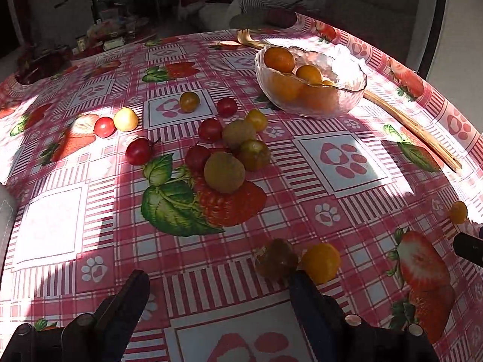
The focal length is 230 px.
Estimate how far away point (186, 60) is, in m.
0.324
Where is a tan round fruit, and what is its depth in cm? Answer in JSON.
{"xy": [223, 171], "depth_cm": 14.3}
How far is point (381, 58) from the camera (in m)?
0.263
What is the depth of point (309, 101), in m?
0.177
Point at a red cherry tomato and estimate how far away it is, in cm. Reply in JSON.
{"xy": [104, 128], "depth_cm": 19.4}
